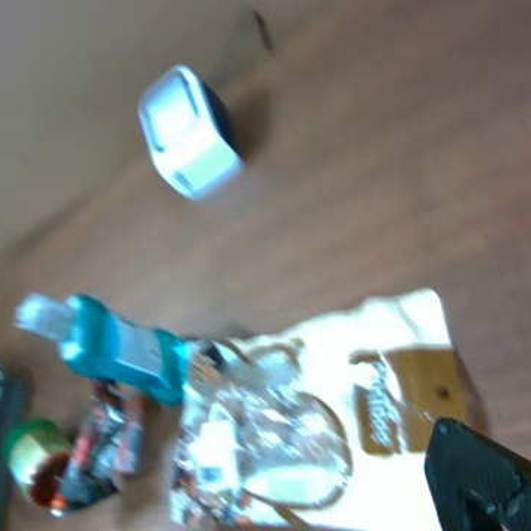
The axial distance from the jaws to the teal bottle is 27.6 cm.
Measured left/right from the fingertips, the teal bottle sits 6.8 cm left.
